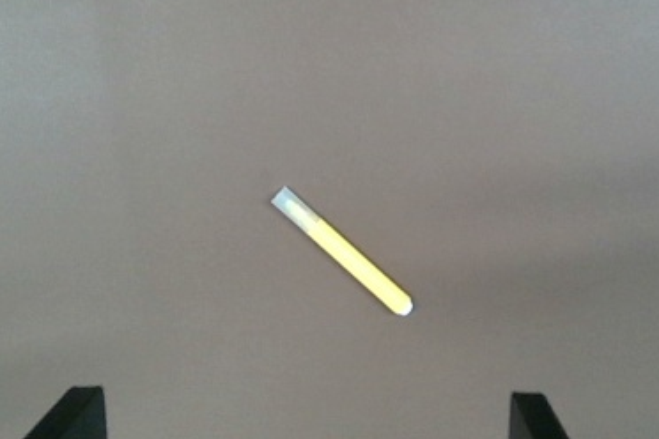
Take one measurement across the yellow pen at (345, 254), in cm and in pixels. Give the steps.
Real span ≈ 13.5 cm
Endpoints: (278, 193), (410, 313)
Span in pixels = √((410 - 278)² + (313 - 193)²) = 178 px
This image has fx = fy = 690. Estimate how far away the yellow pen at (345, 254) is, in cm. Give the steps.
Distance = focal length · real span / span in pixels = 690 · 13.5 / 178 = 52.3 cm
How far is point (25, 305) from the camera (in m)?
0.498
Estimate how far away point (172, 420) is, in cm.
51.7
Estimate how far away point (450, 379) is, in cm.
53.4
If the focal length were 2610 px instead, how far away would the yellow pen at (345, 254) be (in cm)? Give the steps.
Distance = focal length · real span / span in pixels = 2610 · 13.5 / 178 = 197.9 cm
